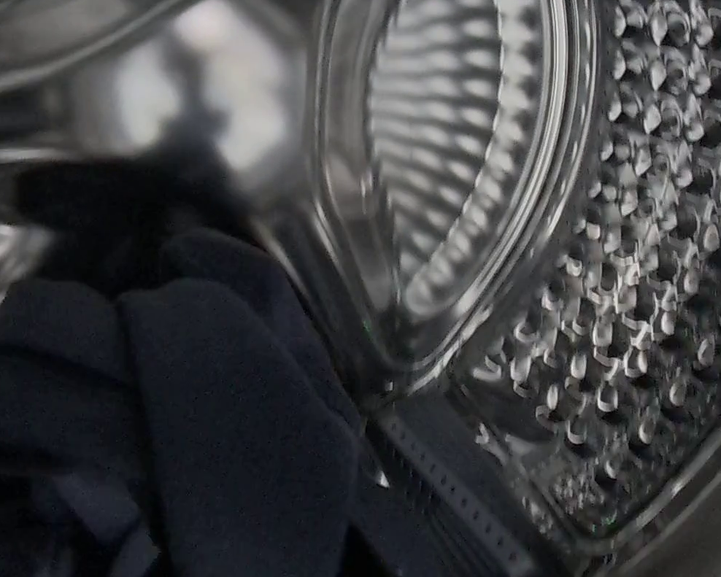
Report the depth value at the surface at (525,374).
approx. 10.5 inches
Distance of the surface at (547,478) from the lens?
approx. 8.9 inches
Depth to the surface at (519,265), please.
approx. 11.3 inches
how far is the surface at (547,478) from the surface at (380,339) in real life
approx. 5.8 inches
Taking depth into account, what's the distance between the surface at (525,374) and the surface at (519,265)?
approx. 3.1 inches
Give the depth of the surface at (550,218) relative to the camera.
approx. 10.6 inches
Checking: how far is the surface at (478,352) from my camera right now?
approx. 11.7 inches
Given 20 inches, is the surface at (504,241) nearer the camera than that?
yes
